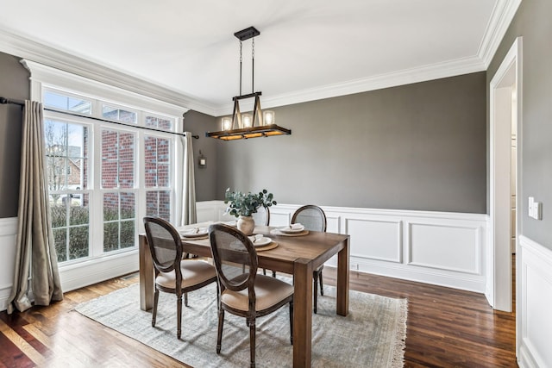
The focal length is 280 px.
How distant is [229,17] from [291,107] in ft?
7.26

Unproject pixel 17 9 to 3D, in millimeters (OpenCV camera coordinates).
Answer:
(-2097, -1415, 2295)

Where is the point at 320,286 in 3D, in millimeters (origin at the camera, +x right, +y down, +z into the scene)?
(488, 1128, 3107)

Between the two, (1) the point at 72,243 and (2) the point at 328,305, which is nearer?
(2) the point at 328,305

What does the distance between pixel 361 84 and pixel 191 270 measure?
125 inches

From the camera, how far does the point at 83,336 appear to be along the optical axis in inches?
90.9

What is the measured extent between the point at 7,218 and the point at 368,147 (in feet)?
13.7

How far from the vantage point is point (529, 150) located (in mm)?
1833

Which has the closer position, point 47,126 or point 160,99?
point 47,126

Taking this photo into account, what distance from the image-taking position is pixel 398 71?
11.7 ft

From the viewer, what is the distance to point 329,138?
13.7ft

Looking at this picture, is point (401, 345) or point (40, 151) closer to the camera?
point (401, 345)

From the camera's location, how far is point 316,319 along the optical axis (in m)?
2.57

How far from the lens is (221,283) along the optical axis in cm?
207

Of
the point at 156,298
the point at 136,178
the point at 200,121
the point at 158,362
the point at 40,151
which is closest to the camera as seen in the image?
the point at 158,362

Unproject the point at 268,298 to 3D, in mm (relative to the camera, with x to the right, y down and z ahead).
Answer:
(-52, 816, 2010)

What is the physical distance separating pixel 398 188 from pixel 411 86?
1.31 m

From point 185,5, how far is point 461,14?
228cm

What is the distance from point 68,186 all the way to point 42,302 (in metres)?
1.26

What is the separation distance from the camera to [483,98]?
3.21 m

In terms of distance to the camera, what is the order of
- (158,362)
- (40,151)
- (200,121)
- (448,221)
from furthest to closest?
(200,121) → (448,221) → (40,151) → (158,362)

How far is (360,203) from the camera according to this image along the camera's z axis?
3.97 m

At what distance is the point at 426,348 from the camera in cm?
215
